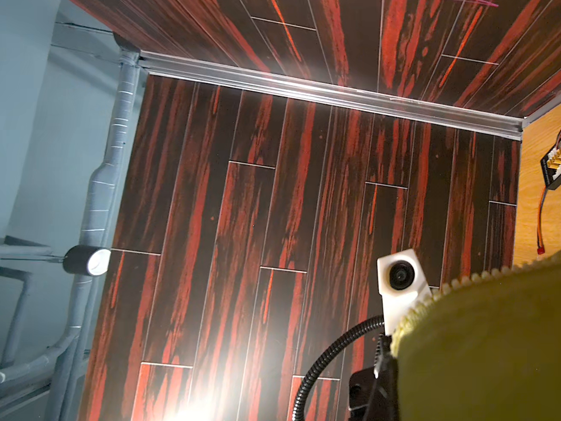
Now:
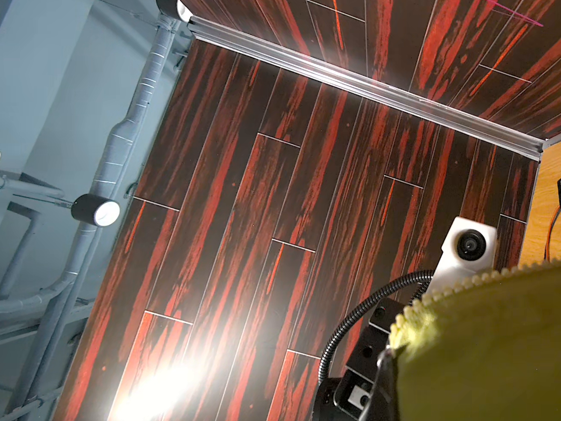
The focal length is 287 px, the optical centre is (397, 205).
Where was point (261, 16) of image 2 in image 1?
[209, 40]
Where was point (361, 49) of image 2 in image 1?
[319, 57]
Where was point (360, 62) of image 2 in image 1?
[321, 71]
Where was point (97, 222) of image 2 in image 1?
[91, 272]
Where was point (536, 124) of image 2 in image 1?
[512, 104]
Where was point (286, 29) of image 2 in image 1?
[239, 50]
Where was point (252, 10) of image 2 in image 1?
[199, 36]
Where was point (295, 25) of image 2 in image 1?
[247, 45]
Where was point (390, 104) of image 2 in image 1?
[361, 108]
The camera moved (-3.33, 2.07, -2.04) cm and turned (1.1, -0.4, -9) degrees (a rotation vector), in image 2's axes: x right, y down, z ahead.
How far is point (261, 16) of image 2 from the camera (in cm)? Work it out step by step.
Same point in image 1: (209, 40)
Lens distortion: small, but non-square pixels can throw off triangulation
Estimated depth ≈ 61.7 cm
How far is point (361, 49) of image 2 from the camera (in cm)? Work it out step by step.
Same point in image 1: (319, 57)
Lens distortion: small, but non-square pixels can throw off triangulation
Estimated depth ≈ 62.1 cm
